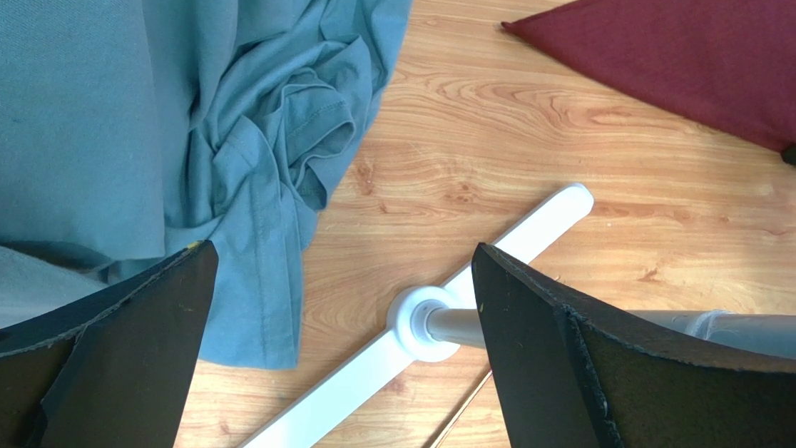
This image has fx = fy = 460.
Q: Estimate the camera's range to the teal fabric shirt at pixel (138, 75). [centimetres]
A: 17.6 cm
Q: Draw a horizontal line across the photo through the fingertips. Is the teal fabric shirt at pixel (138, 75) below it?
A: No
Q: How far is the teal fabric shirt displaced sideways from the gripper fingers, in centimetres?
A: Left: 7.9 cm
